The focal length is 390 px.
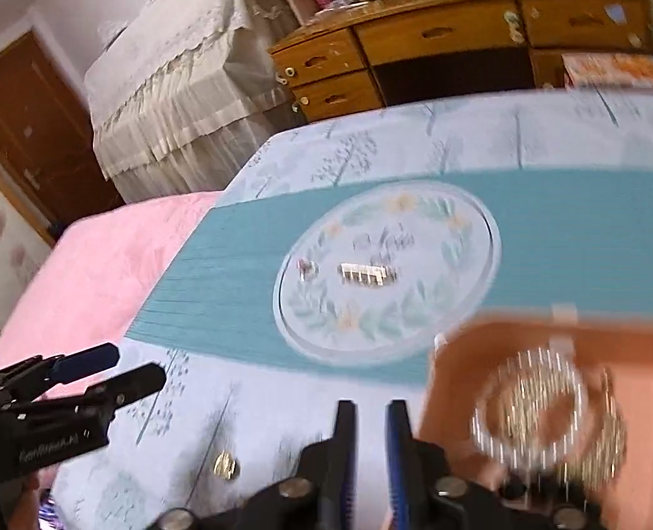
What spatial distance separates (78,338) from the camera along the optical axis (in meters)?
0.837

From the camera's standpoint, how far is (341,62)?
3.757 feet

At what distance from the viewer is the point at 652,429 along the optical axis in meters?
0.137

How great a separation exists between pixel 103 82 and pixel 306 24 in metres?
1.372

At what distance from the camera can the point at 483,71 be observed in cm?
95.3

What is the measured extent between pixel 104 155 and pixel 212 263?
218.8cm

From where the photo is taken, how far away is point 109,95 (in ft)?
6.052

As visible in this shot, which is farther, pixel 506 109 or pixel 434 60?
pixel 434 60

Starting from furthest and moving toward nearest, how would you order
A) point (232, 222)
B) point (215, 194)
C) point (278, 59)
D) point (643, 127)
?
point (278, 59), point (215, 194), point (232, 222), point (643, 127)

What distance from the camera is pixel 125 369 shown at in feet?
1.321

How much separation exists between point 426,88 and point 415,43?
0.161 m

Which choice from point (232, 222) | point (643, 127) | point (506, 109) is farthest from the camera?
point (232, 222)

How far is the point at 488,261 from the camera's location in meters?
0.274

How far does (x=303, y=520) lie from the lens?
68mm

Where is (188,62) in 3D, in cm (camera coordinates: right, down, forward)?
(-58.4, -84.5, 137.5)

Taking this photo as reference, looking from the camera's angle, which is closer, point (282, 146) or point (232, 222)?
point (232, 222)

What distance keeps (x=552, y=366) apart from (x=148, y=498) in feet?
1.069

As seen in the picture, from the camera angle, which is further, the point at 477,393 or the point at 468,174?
the point at 468,174

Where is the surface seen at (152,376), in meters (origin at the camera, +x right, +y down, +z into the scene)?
(-0.108, 0.064, 0.212)

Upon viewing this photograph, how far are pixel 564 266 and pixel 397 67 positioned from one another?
3.443ft

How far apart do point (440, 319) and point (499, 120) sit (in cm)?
28.4

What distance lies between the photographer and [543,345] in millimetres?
184

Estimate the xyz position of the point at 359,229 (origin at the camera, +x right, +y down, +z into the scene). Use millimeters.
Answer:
(31, -34, 370)
